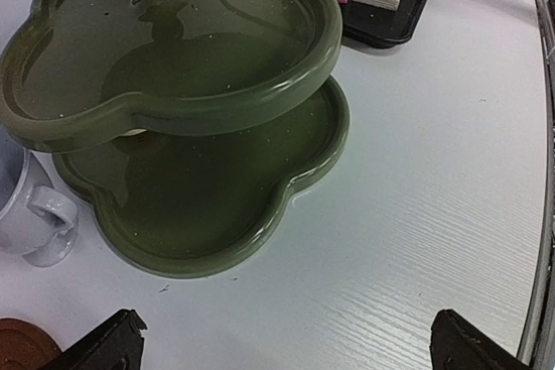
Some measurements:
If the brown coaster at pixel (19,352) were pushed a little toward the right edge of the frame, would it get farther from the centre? no
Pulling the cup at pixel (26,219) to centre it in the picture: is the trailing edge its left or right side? left
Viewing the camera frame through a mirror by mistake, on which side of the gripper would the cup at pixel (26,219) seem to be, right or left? right
